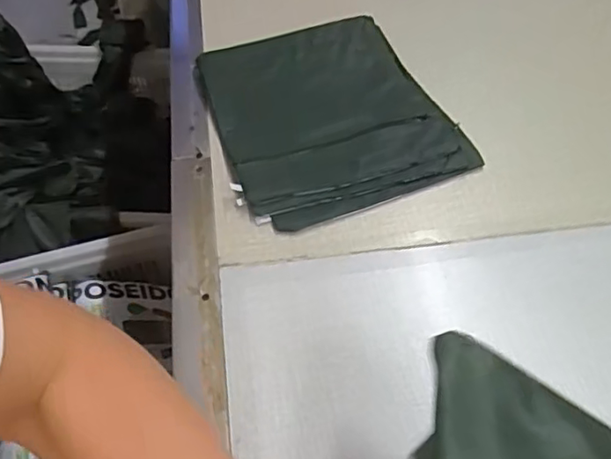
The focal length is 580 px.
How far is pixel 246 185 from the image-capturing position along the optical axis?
678 millimetres

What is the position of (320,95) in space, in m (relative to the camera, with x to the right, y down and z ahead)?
(0.020, -0.178, 0.782)

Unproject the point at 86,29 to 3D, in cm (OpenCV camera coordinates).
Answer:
(-79.7, -72.8, 213.3)

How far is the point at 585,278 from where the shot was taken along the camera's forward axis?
0.613m

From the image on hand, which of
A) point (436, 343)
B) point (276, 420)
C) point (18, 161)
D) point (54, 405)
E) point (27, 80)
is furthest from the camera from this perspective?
point (27, 80)

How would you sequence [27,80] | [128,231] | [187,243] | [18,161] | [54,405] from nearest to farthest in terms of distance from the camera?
[54,405] < [187,243] < [128,231] < [18,161] < [27,80]

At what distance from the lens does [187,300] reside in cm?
59.0

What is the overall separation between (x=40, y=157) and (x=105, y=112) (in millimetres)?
275

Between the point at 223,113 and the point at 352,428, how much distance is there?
0.441 meters

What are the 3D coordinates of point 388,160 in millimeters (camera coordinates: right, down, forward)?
(99, -82, 698)

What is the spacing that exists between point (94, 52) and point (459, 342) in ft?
4.589

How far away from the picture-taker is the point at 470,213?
2.163ft

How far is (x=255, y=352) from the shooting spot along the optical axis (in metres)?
0.557

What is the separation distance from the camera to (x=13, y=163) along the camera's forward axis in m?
1.275

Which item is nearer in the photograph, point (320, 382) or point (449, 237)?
point (320, 382)

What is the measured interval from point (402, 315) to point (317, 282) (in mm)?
95

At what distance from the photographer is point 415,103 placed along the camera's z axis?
0.756 meters

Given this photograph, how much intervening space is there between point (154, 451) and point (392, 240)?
41.6 cm

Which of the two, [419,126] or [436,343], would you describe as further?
[419,126]

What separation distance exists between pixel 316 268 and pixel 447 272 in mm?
139

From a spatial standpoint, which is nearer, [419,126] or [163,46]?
[419,126]

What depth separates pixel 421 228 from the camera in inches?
25.34

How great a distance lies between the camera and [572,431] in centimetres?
34.6
